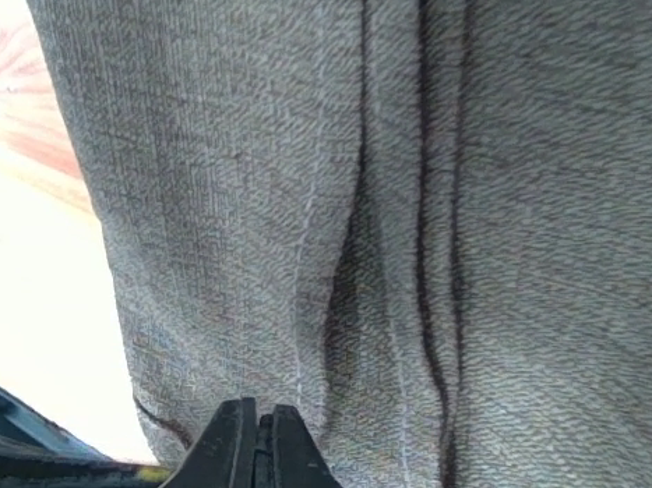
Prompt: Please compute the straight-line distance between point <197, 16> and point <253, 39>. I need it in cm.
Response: About 1.2 cm

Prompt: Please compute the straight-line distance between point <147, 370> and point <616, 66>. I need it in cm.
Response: About 13.8 cm

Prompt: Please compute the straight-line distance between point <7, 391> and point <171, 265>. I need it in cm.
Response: About 18.3 cm

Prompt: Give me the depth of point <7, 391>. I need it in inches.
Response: About 13.6 in

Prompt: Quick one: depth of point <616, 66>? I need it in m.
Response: About 0.123 m

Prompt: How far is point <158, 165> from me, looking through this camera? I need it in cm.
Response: About 18.2 cm

